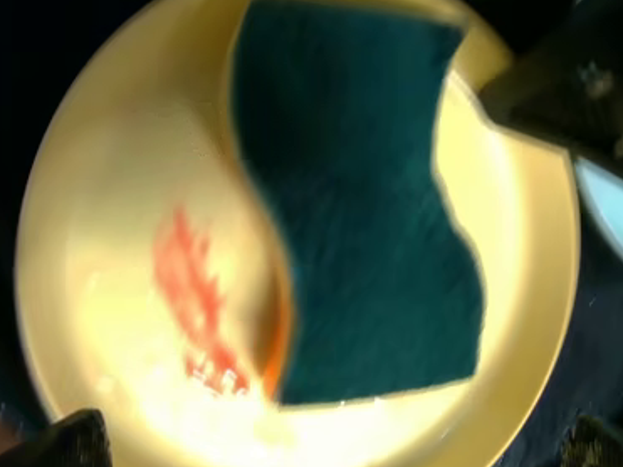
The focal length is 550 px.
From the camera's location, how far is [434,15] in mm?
177

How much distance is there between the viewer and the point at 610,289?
0.24 metres

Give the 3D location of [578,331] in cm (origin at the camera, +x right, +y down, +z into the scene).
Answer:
(11.8, 4.3, 23.4)

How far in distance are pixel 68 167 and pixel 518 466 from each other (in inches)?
8.16

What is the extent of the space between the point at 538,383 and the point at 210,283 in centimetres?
13.3

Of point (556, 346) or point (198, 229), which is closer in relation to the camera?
point (198, 229)

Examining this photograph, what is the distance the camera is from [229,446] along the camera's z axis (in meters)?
0.17

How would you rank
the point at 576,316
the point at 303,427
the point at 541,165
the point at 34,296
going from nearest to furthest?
the point at 34,296 < the point at 303,427 < the point at 541,165 < the point at 576,316

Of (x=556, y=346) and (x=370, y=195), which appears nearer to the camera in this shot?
(x=370, y=195)

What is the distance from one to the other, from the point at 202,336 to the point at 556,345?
0.14 metres

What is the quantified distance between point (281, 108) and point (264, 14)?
0.03 m

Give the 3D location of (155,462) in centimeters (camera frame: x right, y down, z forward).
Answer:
(-4.7, 6.9, 16.3)

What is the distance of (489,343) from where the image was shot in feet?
0.70

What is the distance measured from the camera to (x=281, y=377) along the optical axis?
0.17m

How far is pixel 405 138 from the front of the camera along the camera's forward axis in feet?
0.56

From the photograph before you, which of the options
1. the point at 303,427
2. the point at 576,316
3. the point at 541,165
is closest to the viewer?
the point at 303,427

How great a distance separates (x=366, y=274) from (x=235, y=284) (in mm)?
41

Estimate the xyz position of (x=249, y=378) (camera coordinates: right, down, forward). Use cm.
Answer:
(-2.0, 4.7, 17.5)

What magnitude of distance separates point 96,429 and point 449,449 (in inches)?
5.80

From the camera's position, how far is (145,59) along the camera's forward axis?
0.15 metres

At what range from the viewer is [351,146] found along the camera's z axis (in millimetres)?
164

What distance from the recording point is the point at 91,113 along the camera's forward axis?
0.491ft

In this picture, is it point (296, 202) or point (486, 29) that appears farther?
point (486, 29)
